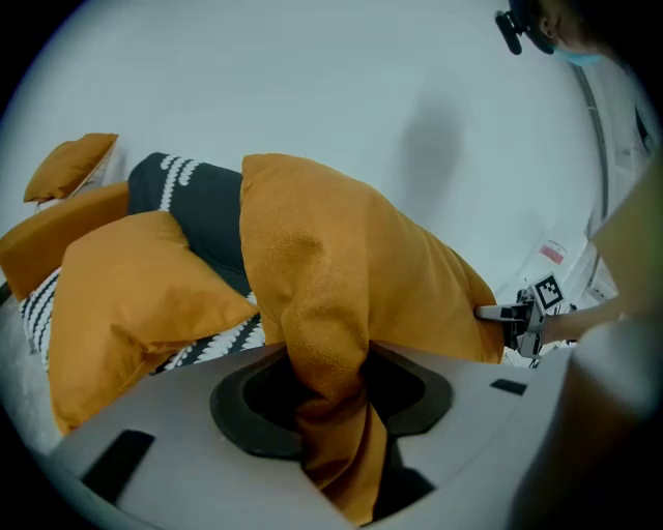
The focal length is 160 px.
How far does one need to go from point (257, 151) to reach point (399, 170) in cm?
46.1

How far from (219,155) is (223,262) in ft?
1.209

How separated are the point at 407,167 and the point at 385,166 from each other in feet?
0.250

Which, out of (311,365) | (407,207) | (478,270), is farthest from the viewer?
(478,270)

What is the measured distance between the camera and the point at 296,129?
38.5 centimetres

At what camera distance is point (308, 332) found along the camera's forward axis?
70 millimetres

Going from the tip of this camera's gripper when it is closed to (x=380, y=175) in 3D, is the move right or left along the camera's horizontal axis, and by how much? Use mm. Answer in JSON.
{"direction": "right", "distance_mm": 146}

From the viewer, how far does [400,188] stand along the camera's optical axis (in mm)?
478

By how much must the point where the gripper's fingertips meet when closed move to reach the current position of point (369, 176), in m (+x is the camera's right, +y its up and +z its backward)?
(0.108, 0.333, -0.350)

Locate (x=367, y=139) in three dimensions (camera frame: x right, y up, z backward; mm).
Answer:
(105, 382, -402)

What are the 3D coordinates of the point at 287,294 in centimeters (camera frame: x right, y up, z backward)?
(-2.4, -1.7, -8.1)

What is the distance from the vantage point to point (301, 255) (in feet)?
0.266

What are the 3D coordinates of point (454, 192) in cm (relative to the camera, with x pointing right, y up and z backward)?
(45.3, 26.8, -47.2)

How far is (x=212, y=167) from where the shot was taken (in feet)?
1.300

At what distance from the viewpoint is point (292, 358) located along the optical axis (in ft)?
0.237

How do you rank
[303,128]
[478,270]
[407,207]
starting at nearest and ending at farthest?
1. [303,128]
2. [407,207]
3. [478,270]

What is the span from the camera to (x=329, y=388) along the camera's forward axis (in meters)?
0.069

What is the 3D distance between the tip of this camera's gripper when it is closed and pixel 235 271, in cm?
48.4

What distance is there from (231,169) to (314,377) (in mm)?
617

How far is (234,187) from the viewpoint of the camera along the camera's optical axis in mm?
412

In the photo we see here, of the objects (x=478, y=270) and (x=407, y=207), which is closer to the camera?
(x=407, y=207)

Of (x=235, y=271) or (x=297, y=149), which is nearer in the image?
(x=297, y=149)

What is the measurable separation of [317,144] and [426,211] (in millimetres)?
439

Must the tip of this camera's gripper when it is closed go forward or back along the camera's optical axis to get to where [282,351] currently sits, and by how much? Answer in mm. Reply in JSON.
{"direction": "back", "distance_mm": 37}

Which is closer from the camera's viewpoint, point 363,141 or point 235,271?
point 363,141

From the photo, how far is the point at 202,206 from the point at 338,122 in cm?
49.5

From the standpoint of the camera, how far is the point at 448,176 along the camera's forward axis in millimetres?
446
